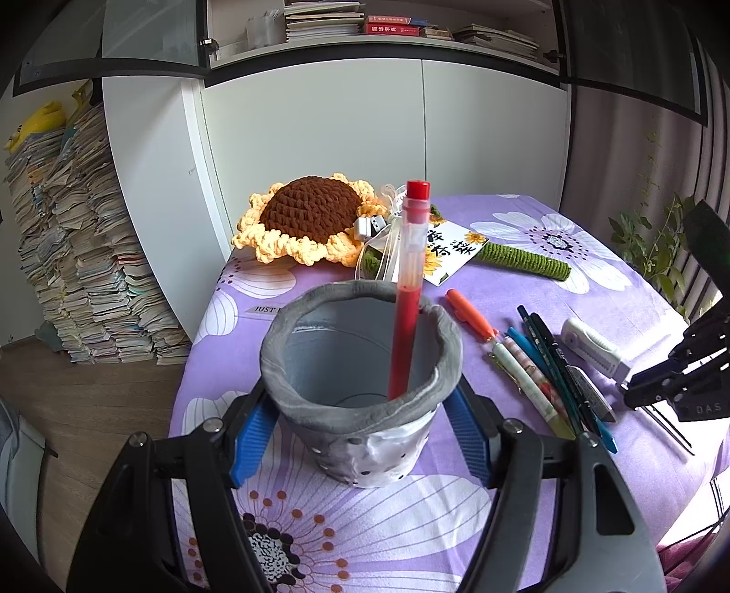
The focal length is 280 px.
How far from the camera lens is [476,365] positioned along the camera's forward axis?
19.8 centimetres

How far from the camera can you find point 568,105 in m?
0.55

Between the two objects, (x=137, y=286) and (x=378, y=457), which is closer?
(x=378, y=457)

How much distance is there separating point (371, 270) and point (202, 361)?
176 mm

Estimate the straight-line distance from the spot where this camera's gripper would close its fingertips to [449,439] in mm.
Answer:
79

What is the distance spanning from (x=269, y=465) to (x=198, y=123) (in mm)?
678

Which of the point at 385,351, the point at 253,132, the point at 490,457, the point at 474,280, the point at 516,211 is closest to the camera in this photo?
the point at 490,457

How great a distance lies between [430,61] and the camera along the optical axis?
1.565 feet

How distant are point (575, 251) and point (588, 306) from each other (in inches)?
5.42

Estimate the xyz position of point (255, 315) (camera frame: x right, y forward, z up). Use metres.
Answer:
(-0.110, 0.262, -0.018)

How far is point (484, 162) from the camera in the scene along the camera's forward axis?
664 mm

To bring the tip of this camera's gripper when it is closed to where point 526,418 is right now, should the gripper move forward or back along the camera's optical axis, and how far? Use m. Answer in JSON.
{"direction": "forward", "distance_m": 0.025}

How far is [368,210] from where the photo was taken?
0.32m

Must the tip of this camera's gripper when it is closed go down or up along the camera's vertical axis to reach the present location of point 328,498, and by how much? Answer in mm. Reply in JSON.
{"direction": "down", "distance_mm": 80}

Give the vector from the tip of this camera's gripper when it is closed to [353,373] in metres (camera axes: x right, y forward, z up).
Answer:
(-0.007, 0.013, -0.005)

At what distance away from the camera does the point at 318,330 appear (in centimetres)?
12.1

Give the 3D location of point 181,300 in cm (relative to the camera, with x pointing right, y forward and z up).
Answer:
(-52.4, 66.8, -0.7)

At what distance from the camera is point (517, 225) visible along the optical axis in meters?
0.39

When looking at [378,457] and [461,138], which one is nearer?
[378,457]

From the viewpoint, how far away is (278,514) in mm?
119

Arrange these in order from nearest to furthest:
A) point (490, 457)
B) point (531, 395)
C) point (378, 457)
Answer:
point (490, 457), point (378, 457), point (531, 395)

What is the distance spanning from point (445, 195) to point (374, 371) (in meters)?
0.68

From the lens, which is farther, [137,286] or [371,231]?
[137,286]

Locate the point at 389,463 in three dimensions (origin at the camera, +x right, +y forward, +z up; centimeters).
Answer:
(0.9, 10.1, -6.8)

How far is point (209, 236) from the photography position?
1.916 ft

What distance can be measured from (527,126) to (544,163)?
14.3 centimetres

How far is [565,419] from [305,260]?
261 millimetres
